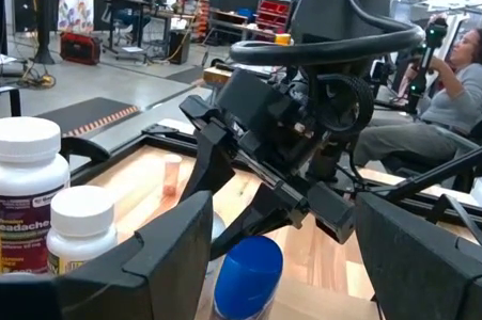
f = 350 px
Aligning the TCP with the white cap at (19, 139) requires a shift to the left.
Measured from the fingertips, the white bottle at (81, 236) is 19.8 centimeters away.
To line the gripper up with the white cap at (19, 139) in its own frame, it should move 18.4 centimeters left and 2.3 centimeters down.
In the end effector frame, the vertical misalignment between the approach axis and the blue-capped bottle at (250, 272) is 9.5 centimeters down.
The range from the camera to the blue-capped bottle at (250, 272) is 22.2 centimeters.
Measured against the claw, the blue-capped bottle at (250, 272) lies left.
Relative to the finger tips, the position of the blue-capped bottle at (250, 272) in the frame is lower.
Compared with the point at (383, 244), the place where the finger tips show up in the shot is higher.
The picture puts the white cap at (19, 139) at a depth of 24.9 centimeters.
